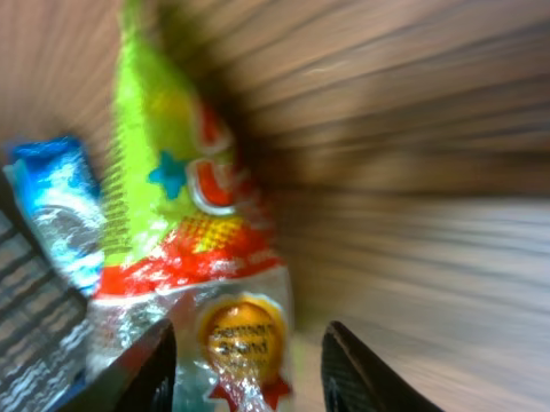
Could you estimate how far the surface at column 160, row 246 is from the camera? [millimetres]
101 millimetres
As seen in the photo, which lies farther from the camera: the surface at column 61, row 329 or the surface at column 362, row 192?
the surface at column 61, row 329
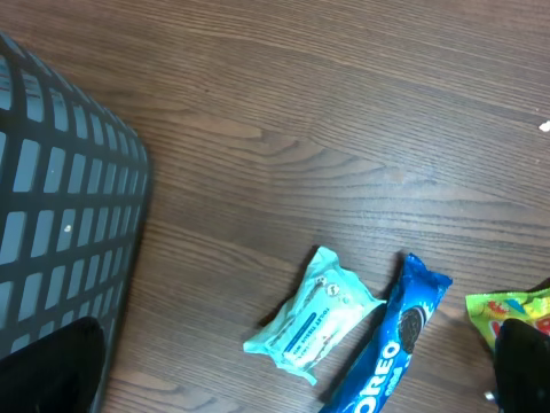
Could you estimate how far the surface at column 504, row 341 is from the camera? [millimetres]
86 millimetres
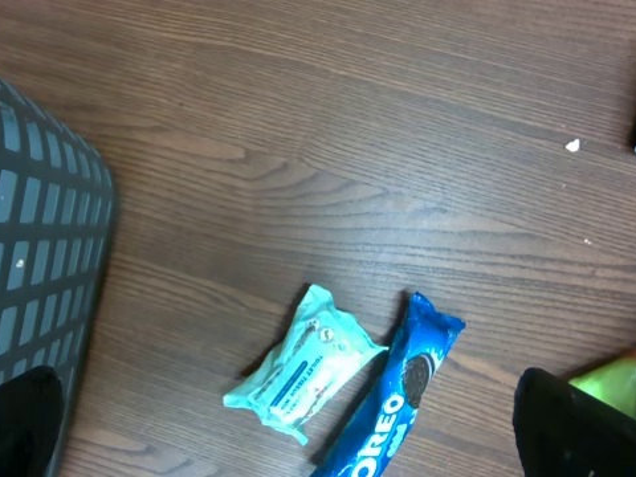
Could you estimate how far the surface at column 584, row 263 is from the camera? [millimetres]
402 millimetres
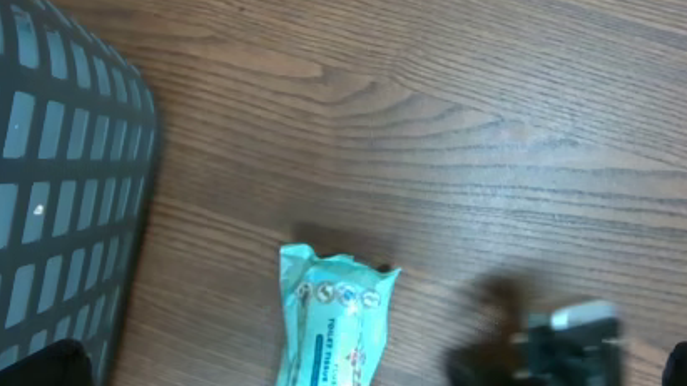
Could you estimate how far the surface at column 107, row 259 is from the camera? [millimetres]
341 millimetres
